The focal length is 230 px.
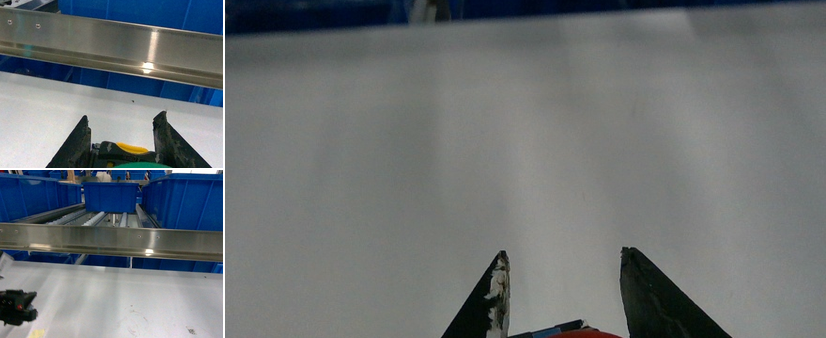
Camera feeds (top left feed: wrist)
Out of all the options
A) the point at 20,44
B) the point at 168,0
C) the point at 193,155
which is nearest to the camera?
the point at 193,155

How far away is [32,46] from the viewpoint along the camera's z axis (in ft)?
1.437

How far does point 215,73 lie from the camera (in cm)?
42.1

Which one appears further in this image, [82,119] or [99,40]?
[99,40]

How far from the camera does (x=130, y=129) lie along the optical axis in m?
0.445

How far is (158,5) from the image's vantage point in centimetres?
38.4

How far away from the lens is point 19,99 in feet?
1.565

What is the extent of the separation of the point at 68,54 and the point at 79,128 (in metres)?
0.362

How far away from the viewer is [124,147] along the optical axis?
0.098 metres

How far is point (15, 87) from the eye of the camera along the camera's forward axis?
504 mm

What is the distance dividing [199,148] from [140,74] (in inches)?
6.83

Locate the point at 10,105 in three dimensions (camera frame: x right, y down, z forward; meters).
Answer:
(-0.209, 0.044, 0.464)

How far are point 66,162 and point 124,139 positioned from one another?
14.36 inches

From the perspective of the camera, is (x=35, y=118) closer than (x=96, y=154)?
No

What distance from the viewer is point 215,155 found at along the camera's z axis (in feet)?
1.392

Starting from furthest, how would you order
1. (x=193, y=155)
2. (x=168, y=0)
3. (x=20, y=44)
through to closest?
(x=20, y=44) > (x=168, y=0) > (x=193, y=155)

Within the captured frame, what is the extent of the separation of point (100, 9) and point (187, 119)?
0.925 feet

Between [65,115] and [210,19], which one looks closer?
[210,19]

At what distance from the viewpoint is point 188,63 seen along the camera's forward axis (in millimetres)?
413

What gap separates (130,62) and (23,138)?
0.782ft

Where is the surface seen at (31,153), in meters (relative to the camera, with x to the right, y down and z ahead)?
(-0.137, 0.118, 0.385)

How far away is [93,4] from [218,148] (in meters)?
0.352

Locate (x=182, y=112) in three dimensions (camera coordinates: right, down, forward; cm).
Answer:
(14.9, 6.0, 49.2)
